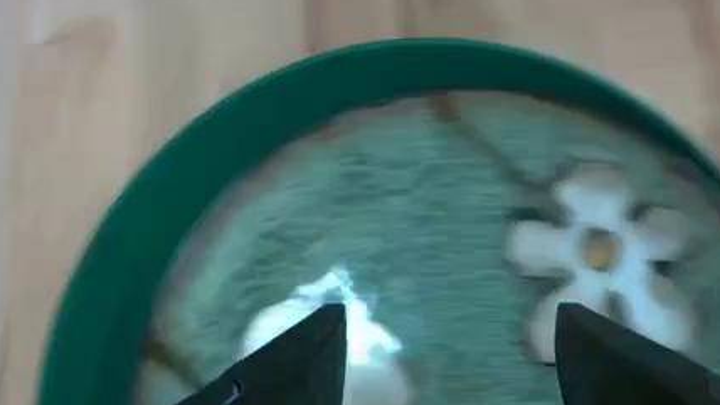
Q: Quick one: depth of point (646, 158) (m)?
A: 0.173 m.
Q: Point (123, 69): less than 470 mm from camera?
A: Yes.
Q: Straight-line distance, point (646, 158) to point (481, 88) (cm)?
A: 6.1 cm.
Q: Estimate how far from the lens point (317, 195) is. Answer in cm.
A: 19.0 cm.
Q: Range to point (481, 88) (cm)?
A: 19.3 cm.
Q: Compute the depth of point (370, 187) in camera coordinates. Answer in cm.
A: 19.0 cm.
